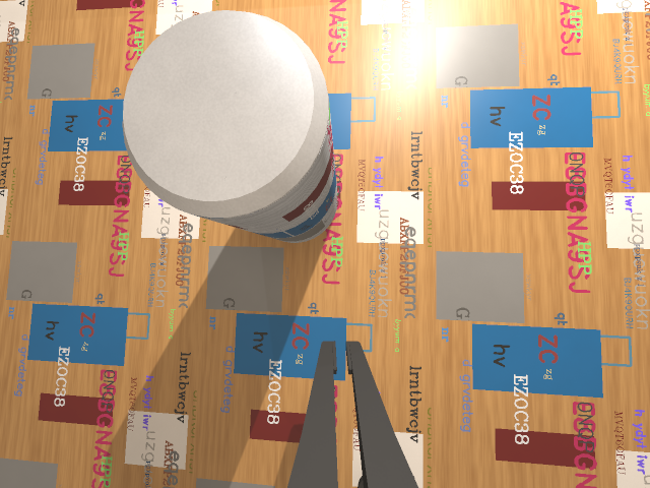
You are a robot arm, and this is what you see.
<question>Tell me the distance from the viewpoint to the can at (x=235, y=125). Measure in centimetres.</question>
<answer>approx. 7 cm</answer>
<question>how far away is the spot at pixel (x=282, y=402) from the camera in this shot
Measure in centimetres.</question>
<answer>approx. 18 cm</answer>
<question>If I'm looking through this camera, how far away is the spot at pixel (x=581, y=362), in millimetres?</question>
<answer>approx. 170 mm</answer>
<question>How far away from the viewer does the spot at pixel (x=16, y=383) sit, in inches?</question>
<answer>approx. 8 in</answer>
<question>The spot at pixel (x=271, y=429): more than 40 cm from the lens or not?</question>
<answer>no</answer>
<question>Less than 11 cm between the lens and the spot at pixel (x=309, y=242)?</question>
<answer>no</answer>
